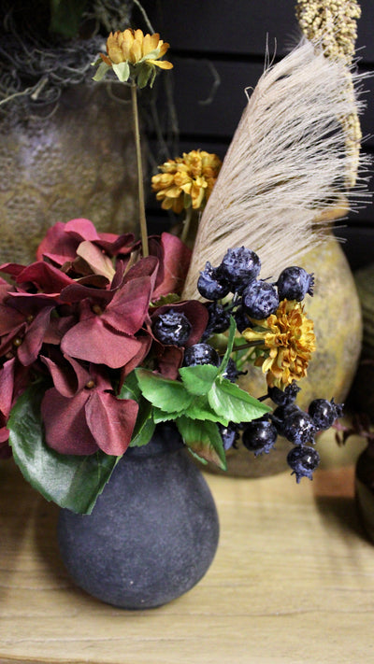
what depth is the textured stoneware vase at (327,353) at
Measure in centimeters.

Somewhere near 71.8 cm.

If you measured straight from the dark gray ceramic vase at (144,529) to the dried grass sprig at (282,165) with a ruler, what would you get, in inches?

About 9.7 in.

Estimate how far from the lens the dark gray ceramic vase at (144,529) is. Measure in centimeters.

Roughly 59.8 cm.

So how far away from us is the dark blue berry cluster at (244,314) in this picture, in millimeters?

Maybe 536 mm.

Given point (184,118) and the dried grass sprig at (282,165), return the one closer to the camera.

I'd say the dried grass sprig at (282,165).

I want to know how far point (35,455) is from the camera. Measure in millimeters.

544 mm.

